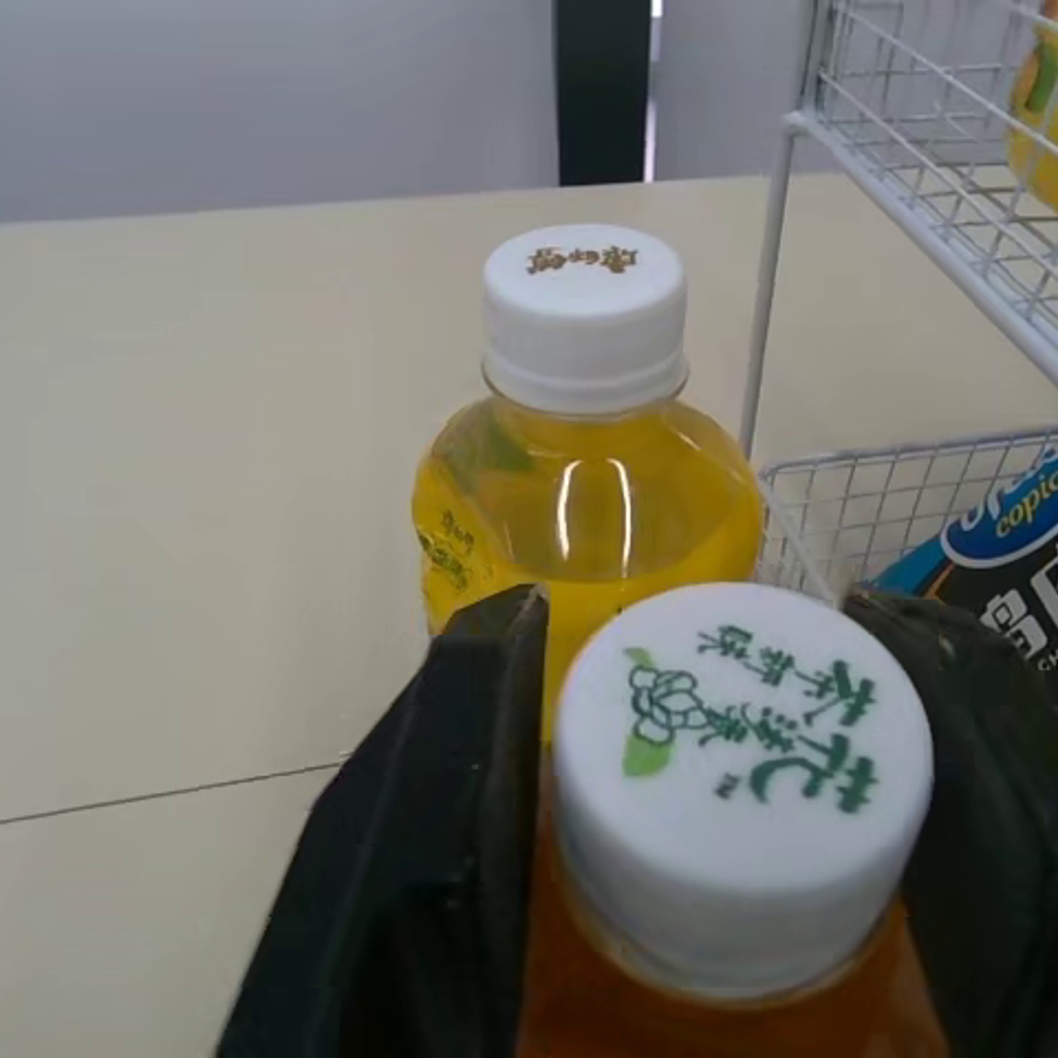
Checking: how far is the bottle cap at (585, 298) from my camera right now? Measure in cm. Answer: 11.7
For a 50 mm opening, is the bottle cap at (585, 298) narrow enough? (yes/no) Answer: yes
